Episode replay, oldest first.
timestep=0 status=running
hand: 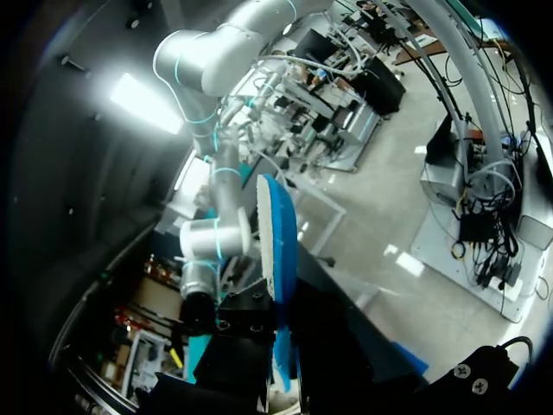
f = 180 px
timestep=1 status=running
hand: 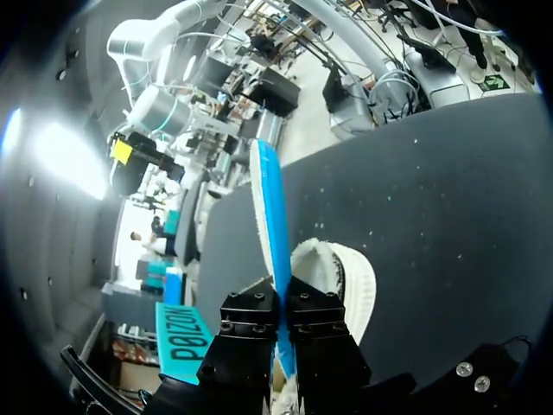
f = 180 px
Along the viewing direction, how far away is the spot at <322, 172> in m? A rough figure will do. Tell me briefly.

0.2 metres, roughly.

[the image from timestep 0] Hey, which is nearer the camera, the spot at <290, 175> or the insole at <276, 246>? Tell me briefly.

It's the insole at <276, 246>.

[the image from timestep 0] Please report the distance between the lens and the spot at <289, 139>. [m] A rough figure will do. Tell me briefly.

Around 3.8 metres.

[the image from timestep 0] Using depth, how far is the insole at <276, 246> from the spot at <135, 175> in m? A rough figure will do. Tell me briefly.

~4.4 metres

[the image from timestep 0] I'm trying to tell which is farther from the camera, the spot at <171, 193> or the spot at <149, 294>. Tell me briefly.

the spot at <171, 193>

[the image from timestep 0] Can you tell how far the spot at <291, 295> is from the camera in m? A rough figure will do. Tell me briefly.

It's roughly 0.1 metres from the lens.

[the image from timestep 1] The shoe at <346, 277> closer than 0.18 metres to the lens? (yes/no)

yes

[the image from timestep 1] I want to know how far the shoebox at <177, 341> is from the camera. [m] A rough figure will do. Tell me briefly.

Its depth is about 0.3 metres.

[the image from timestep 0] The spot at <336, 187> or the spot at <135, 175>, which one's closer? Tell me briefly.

The spot at <336, 187> is in front.

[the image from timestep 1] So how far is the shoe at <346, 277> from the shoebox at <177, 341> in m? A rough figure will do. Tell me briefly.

~0.4 metres

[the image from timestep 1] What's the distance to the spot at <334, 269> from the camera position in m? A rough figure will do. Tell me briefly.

The camera is 0.1 metres from the spot at <334, 269>.

